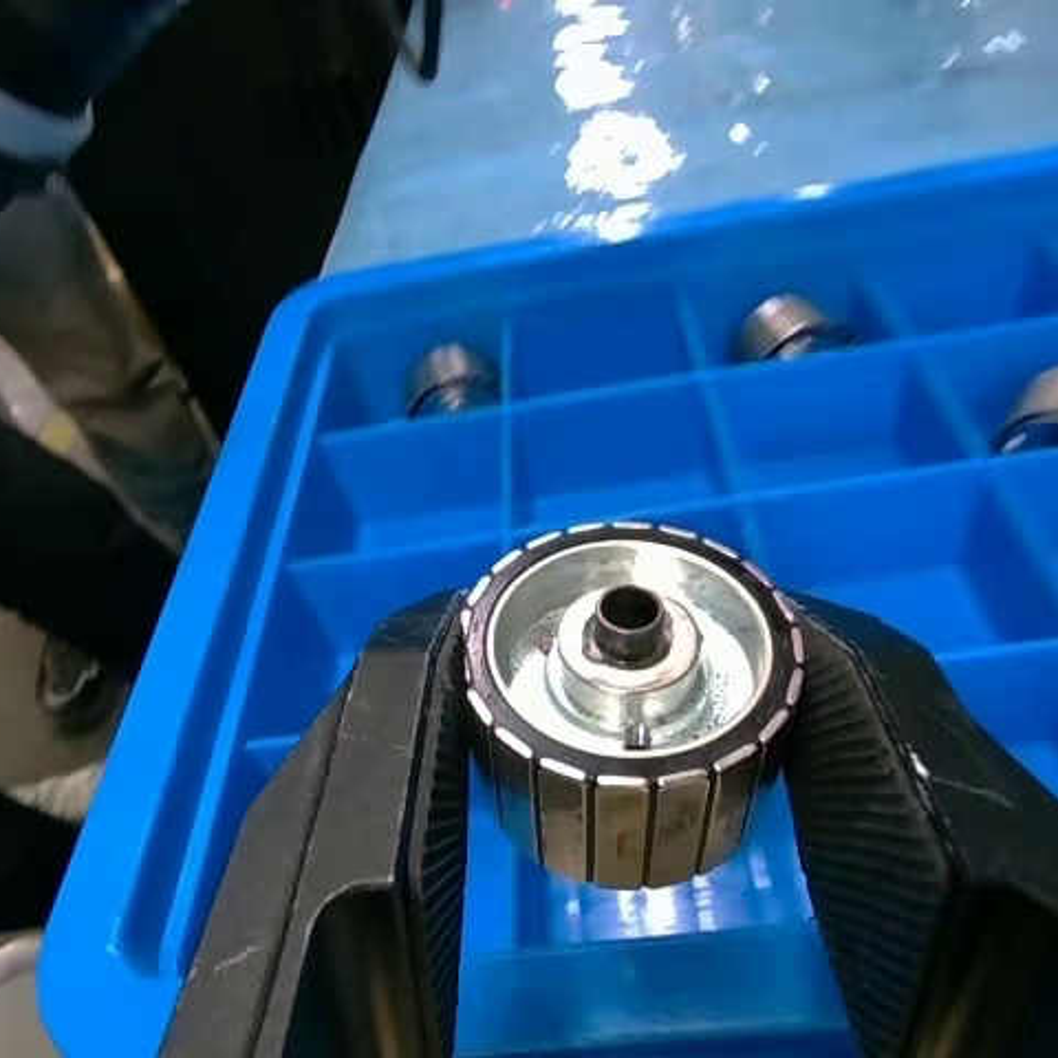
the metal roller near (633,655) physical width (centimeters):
3
